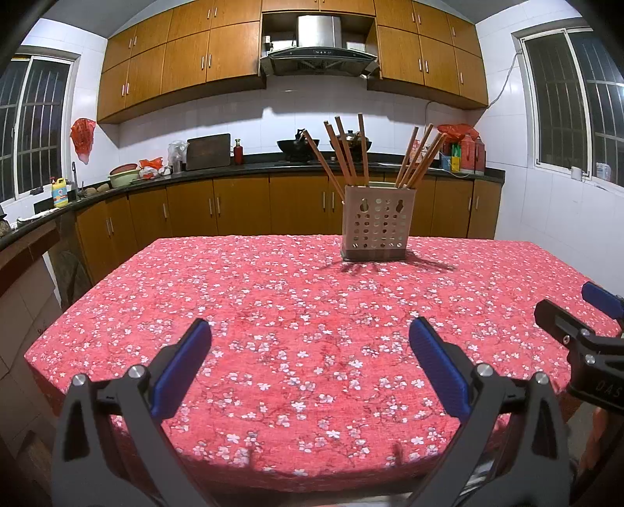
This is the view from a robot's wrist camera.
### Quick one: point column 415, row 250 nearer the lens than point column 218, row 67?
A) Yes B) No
A) Yes

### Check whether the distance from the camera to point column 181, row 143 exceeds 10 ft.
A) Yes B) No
B) No

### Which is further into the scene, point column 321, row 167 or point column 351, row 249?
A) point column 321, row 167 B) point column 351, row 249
A) point column 321, row 167

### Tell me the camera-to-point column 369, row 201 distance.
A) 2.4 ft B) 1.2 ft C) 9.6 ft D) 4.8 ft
B) 1.2 ft

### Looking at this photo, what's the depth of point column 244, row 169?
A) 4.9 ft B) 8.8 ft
A) 4.9 ft

